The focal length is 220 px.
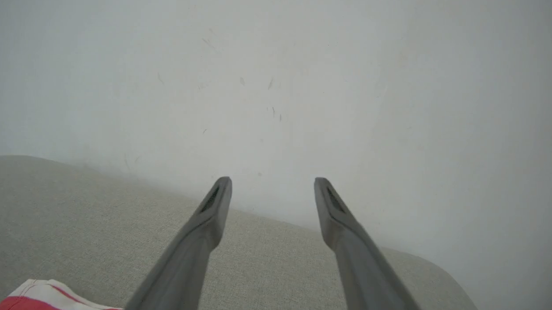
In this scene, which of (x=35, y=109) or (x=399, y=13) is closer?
(x=399, y=13)

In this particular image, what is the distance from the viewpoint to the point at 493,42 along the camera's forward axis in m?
0.369

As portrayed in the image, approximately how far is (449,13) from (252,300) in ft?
1.806

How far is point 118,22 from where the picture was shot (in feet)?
1.575

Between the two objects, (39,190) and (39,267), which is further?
(39,190)

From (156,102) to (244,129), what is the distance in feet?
0.756

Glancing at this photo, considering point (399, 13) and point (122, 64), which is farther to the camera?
point (122, 64)

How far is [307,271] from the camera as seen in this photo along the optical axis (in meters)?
0.335

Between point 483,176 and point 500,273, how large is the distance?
0.953 ft

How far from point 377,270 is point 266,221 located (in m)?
0.399

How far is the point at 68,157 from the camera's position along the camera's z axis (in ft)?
2.139

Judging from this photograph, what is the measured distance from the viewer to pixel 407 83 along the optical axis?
0.418m

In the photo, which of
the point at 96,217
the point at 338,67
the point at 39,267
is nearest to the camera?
the point at 39,267

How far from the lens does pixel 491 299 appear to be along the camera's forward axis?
21.75 inches

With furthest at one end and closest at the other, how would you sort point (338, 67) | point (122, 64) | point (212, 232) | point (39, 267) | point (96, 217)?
point (122, 64)
point (338, 67)
point (96, 217)
point (39, 267)
point (212, 232)

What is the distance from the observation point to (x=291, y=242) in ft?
1.296

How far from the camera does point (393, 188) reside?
19.56 inches

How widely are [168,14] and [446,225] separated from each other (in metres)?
0.781

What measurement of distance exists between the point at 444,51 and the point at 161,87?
0.592 m

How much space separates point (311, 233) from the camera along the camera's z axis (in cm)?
43.6

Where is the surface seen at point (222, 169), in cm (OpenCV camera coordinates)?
(-13.9, 3.9, 56.1)

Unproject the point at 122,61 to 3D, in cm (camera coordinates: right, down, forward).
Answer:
(-36.7, -22.4, 50.9)

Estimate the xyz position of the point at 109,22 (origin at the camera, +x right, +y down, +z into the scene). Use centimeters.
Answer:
(-38.3, -30.7, 48.3)
